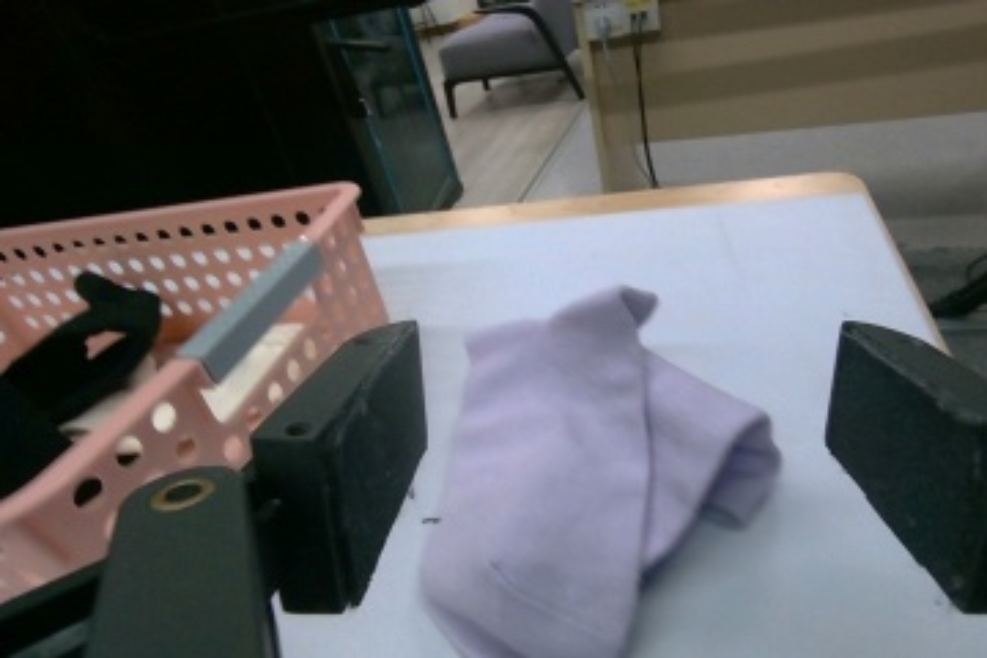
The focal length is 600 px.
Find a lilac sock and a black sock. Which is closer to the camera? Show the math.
Lilac sock: pixel (577, 440), depth ≈ 21.2 cm
Black sock: pixel (83, 341), depth ≈ 29.0 cm
Depths: 21.2 < 29.0
Closer: lilac sock
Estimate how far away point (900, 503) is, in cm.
8.2
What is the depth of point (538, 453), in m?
0.21
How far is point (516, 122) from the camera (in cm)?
304.3
